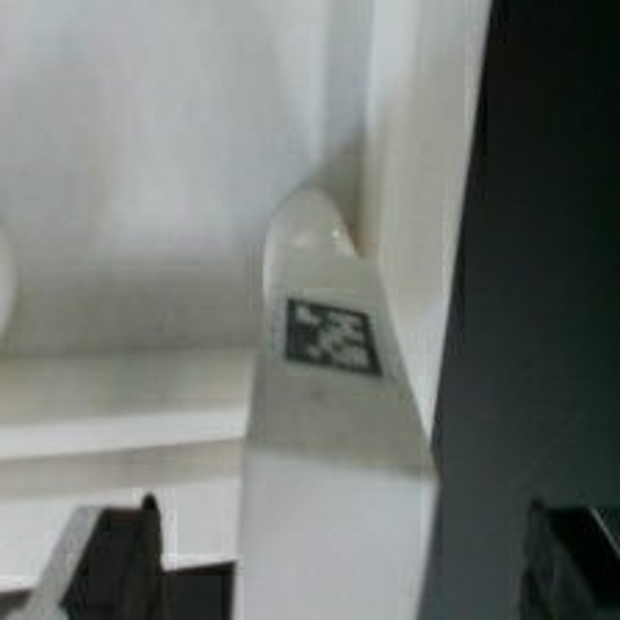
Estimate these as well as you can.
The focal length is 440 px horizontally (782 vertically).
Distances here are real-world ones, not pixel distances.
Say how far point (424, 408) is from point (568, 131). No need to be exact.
Approximately 9 centimeters
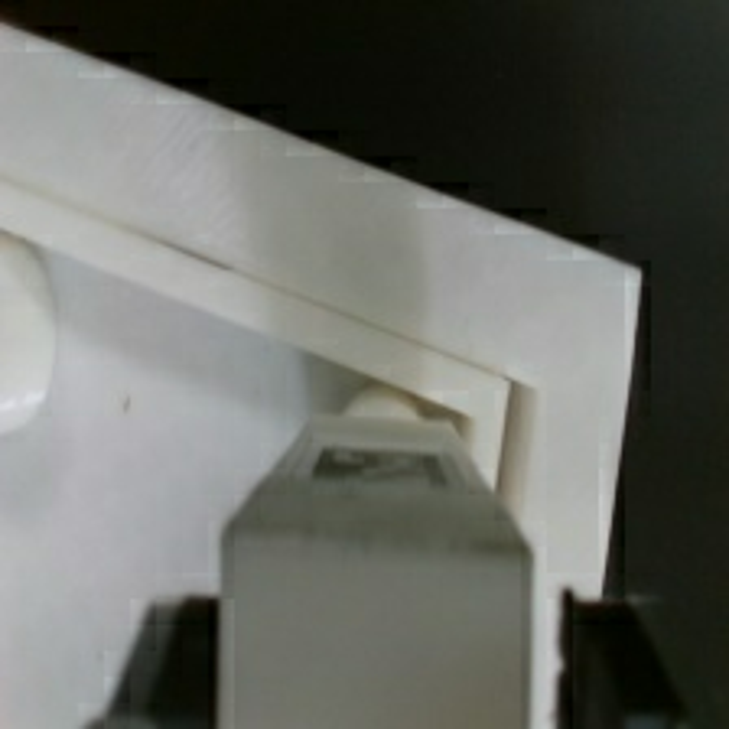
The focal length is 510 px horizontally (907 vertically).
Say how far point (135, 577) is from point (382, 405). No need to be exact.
Approximately 8 centimeters
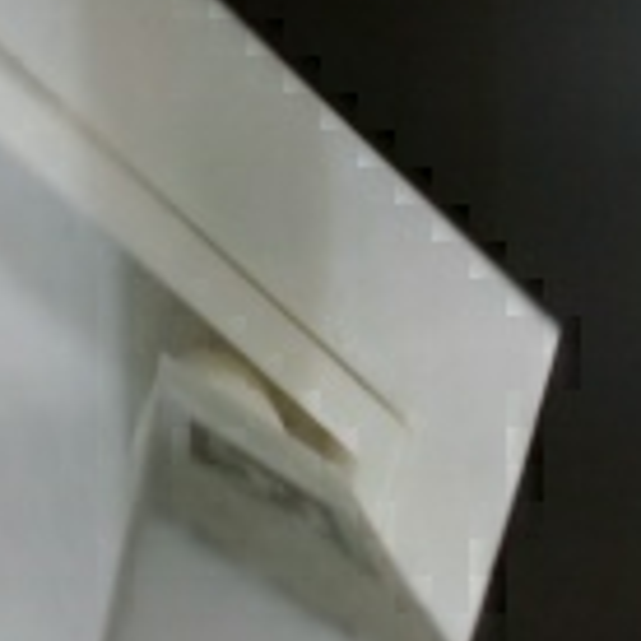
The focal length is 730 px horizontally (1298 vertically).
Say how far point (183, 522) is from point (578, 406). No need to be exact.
Approximately 13 centimeters
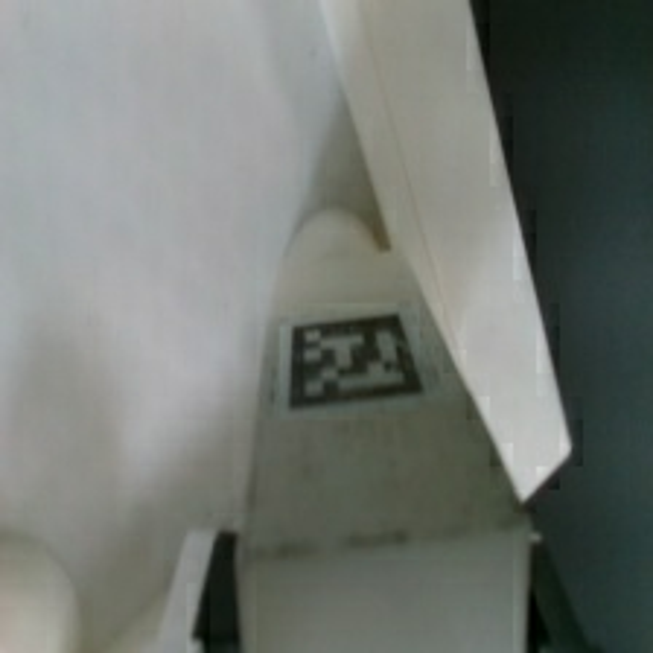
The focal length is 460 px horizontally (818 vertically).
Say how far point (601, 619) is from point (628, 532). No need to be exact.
Approximately 2 centimeters
